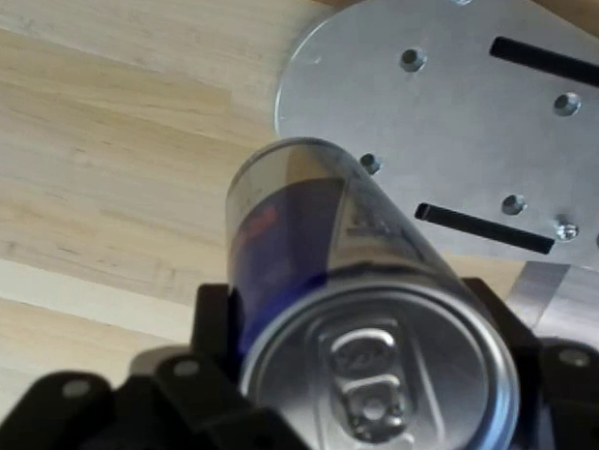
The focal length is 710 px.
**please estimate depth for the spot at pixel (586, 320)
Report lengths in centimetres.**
146.3 centimetres

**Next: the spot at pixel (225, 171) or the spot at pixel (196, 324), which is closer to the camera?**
The spot at pixel (196, 324)

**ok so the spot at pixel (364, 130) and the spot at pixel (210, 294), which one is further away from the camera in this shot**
The spot at pixel (364, 130)

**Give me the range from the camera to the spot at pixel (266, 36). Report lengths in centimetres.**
45.0 centimetres

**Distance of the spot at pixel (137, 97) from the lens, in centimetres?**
46.1 centimetres

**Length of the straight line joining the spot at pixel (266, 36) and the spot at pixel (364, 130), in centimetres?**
8.6 centimetres

